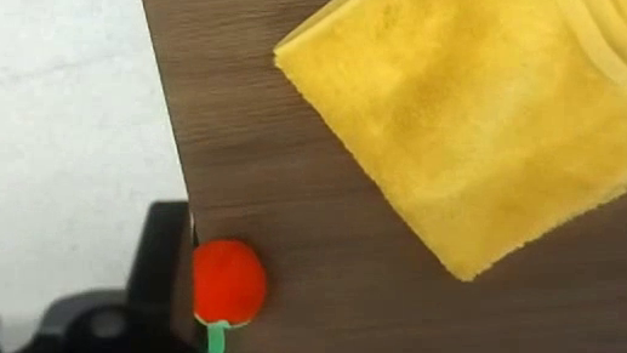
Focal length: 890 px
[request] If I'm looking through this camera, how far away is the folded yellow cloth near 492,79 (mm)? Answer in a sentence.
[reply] Relative to the camera, the folded yellow cloth near 492,79 sits at a depth of 497 mm.
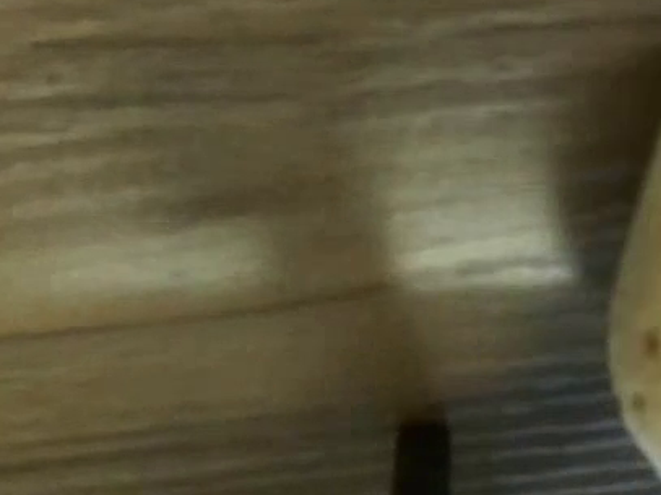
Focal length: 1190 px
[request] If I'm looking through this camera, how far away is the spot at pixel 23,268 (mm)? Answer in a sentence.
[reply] Relative to the camera, the spot at pixel 23,268 sits at a depth of 141 mm.
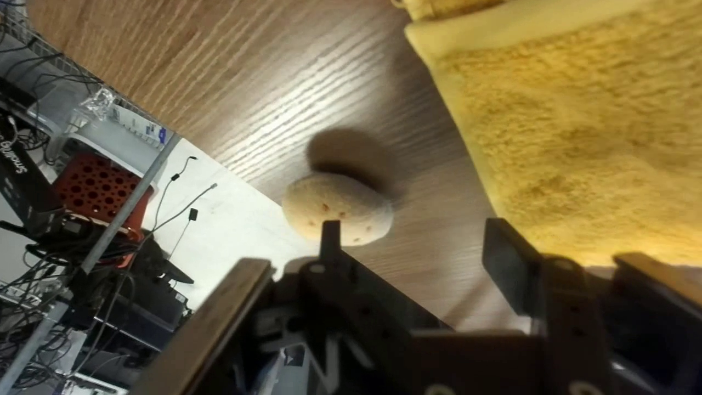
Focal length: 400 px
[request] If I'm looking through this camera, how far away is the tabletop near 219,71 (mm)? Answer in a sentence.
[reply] Relative to the camera, the tabletop near 219,71 sits at a depth of 178 mm.
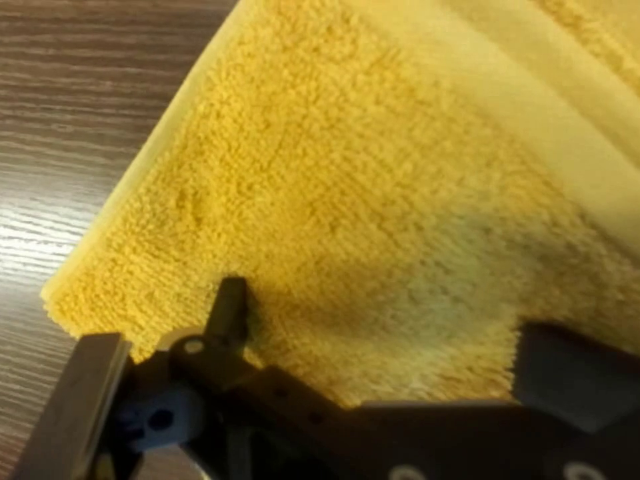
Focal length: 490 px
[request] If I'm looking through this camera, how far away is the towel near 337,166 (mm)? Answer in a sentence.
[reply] Relative to the camera, the towel near 337,166 sits at a depth of 141 mm.
